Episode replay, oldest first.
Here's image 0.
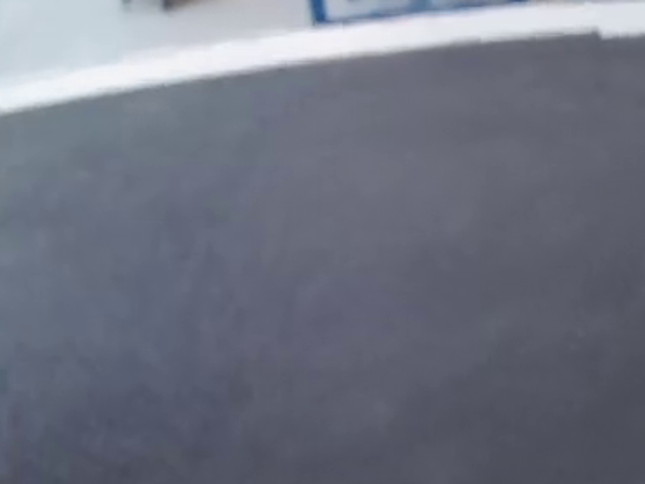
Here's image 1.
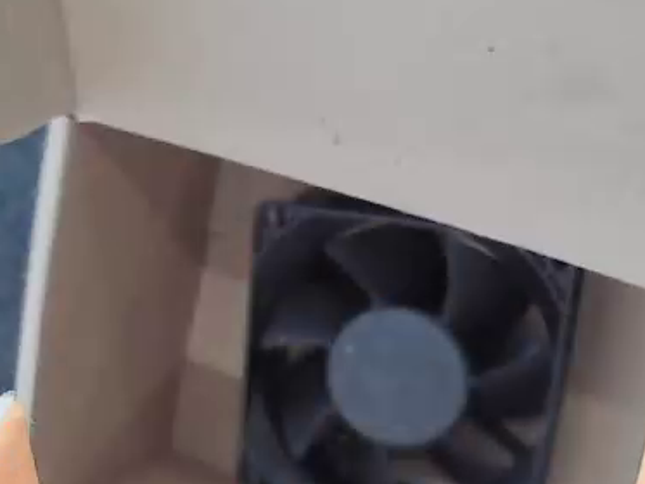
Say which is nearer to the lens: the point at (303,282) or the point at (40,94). point at (40,94)
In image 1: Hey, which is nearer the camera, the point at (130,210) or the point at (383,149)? point at (383,149)
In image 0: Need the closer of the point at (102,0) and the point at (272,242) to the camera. point at (272,242)
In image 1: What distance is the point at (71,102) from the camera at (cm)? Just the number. 21.7
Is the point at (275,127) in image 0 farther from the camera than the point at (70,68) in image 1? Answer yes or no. yes
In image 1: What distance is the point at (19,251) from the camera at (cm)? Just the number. 34.1
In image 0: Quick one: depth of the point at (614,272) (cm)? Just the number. 51.8
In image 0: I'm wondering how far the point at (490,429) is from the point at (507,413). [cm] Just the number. 1.4
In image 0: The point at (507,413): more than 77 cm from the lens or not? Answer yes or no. no
